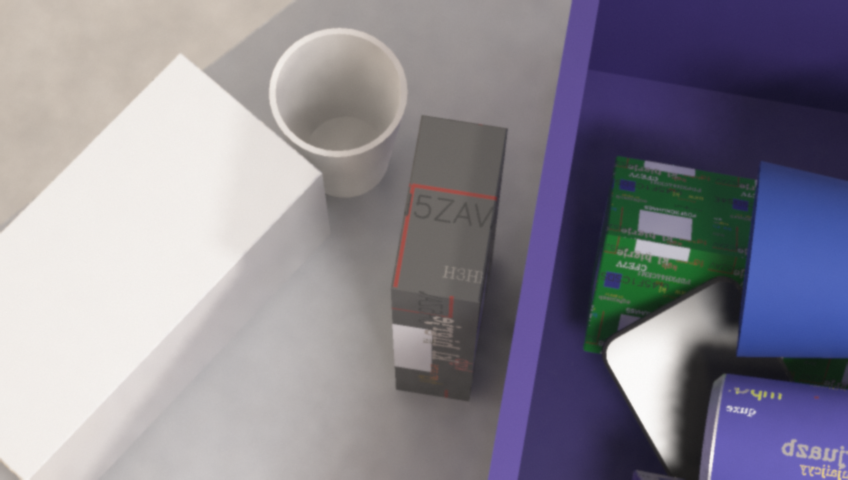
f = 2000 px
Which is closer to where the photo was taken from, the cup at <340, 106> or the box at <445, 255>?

The box.

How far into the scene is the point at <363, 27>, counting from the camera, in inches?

43.2 in.

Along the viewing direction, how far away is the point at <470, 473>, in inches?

40.3 in.

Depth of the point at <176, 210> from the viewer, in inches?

37.9 in.

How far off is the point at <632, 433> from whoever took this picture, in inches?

40.4 in.

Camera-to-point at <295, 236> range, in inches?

39.7 in.

